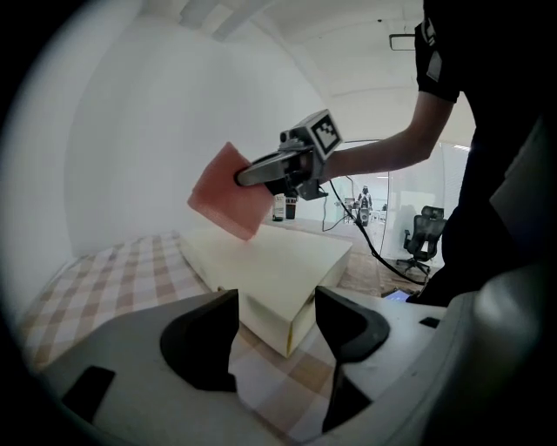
Q: Please report the distance between the lens and the point at x=386, y=195.
A: Approximately 2.205 m.
Q: the depth at the point at x=291, y=115?
A: Approximately 0.947 m.
Q: Report the depth value at the point at x=265, y=293.
A: Approximately 0.102 m.
Q: Would you say the point at x=268, y=192 is behind the point at x=363, y=131, depth-wise, from the camera's view? True or false?
A: False.
Q: What's the distance from my viewpoint to the point at x=193, y=116?
A: Approximately 0.426 m.
Q: I want to know how far the point at x=268, y=192 is from the point at x=386, y=195.
A: Approximately 3.011 m.
Q: In this image, is the point at x=265, y=286 over 0.062 m away from the camera? True or false?
A: True.
Q: what's the real distance the point at x=265, y=286 to the point at x=265, y=293
A: Approximately 0.007 m.
